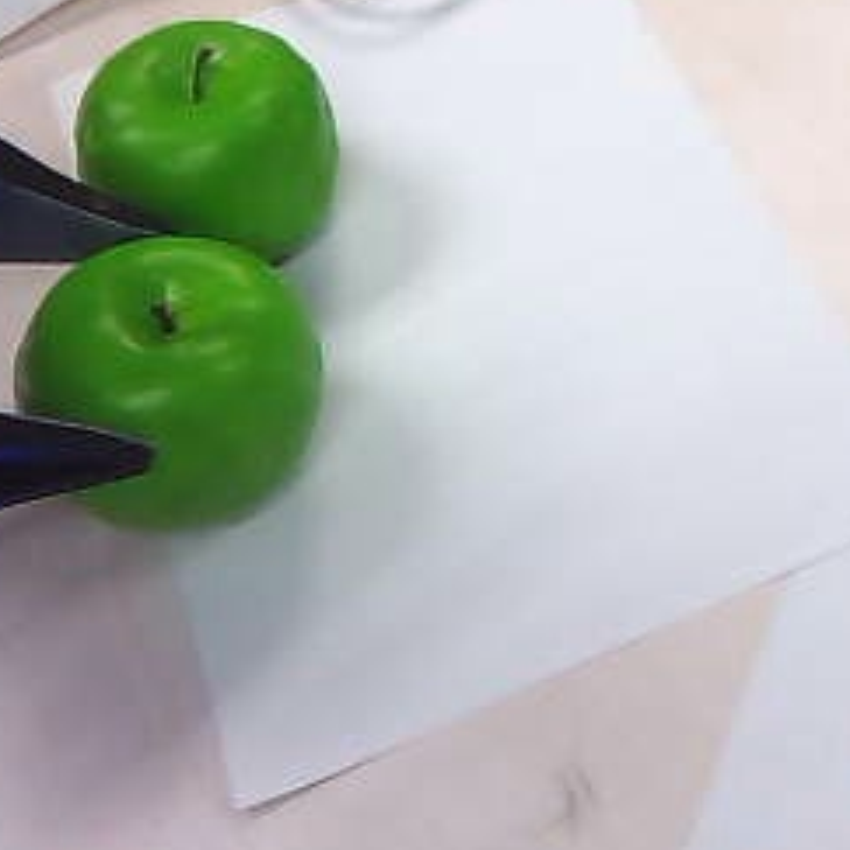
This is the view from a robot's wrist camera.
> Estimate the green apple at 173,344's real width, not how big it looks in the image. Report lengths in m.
0.063 meters.
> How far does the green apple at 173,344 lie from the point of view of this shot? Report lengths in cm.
42.0 centimeters.
